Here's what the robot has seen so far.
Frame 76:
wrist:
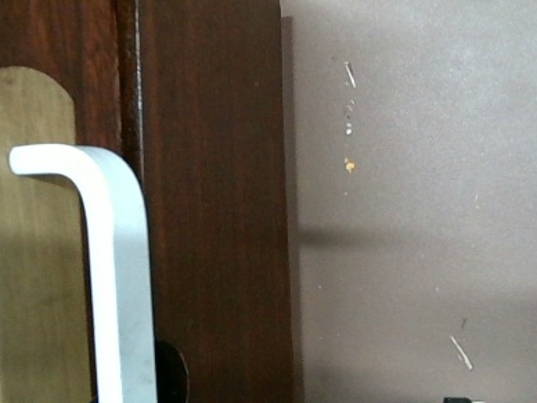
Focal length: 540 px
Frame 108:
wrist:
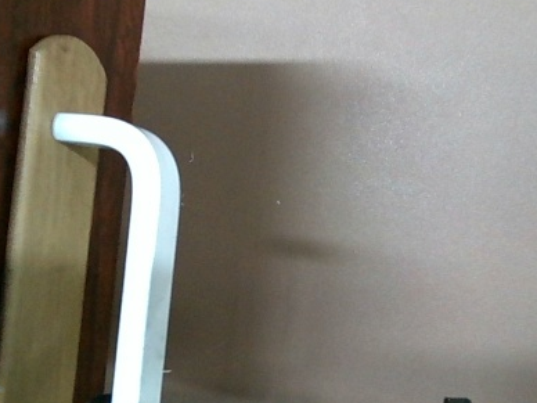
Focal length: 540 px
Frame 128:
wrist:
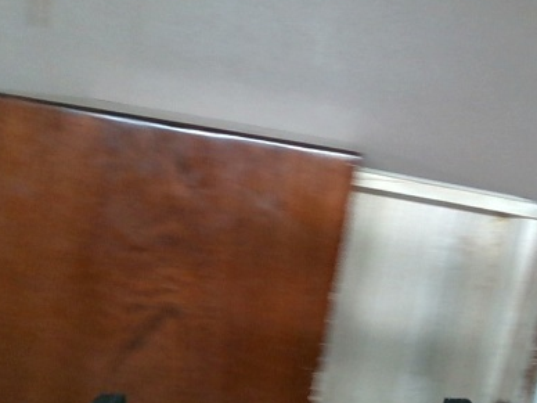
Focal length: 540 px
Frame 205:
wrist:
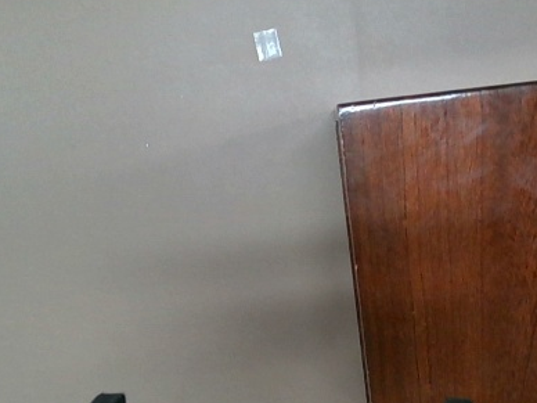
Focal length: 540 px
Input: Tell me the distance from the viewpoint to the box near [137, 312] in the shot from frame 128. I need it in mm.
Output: 347 millimeters
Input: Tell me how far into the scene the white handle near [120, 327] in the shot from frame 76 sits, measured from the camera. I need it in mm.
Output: 132 millimeters
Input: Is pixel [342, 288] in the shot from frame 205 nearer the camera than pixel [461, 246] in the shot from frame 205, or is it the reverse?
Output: Pixel [461, 246] in the shot from frame 205
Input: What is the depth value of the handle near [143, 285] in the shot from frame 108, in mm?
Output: 138 millimeters
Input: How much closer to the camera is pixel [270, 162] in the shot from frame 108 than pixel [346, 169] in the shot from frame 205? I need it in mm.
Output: 79 millimeters
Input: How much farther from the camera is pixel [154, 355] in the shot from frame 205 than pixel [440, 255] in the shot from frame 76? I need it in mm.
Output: 375 millimeters
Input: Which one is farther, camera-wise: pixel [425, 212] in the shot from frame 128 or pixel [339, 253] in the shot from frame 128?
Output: Pixel [425, 212] in the shot from frame 128
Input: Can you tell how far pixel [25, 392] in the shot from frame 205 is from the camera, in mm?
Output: 639 millimeters
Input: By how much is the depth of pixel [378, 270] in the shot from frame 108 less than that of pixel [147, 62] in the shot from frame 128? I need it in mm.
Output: 273 millimeters
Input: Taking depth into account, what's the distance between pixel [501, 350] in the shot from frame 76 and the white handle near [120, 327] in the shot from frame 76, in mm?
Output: 176 millimeters
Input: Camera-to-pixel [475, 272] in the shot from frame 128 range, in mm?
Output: 414 millimeters
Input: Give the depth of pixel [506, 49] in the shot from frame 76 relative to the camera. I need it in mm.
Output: 225 millimeters
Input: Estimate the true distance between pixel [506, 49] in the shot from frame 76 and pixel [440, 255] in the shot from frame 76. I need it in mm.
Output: 96 millimeters
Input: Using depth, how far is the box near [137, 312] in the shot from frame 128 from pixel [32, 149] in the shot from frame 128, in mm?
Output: 118 millimeters
